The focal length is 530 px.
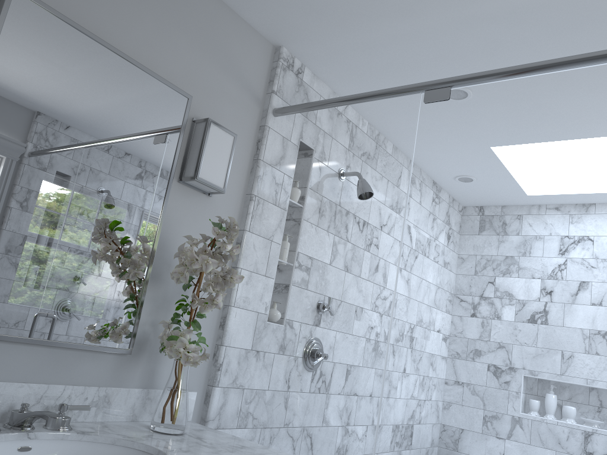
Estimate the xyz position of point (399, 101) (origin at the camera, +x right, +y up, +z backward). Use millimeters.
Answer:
(1164, 1532, -6393)

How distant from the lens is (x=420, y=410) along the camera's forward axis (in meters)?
5.24

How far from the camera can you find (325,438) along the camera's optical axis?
4535mm

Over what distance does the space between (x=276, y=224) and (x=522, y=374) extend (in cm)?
297

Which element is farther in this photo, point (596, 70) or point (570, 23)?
point (596, 70)

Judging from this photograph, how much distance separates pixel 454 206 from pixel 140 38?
217 inches

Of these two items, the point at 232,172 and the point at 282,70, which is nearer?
the point at 232,172

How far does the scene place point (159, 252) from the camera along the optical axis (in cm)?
192

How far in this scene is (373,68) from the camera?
2488 mm

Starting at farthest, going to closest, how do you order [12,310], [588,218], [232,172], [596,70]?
[588,218]
[596,70]
[232,172]
[12,310]

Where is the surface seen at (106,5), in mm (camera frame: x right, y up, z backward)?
(-658, 741, -1754)

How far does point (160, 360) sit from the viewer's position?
1930mm

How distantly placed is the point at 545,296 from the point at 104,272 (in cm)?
518

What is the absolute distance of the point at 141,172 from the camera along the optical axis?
183 centimetres

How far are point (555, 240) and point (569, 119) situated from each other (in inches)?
53.8

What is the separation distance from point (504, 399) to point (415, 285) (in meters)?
1.44

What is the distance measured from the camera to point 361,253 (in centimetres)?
574

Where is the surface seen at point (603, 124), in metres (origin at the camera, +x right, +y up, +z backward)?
(3.11, 1.07, -5.46)

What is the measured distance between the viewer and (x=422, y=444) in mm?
5121

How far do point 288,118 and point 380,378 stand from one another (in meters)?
3.33

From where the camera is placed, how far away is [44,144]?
5.13 ft

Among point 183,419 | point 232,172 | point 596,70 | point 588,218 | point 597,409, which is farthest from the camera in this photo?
point 588,218

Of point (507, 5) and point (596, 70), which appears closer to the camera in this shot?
point (507, 5)
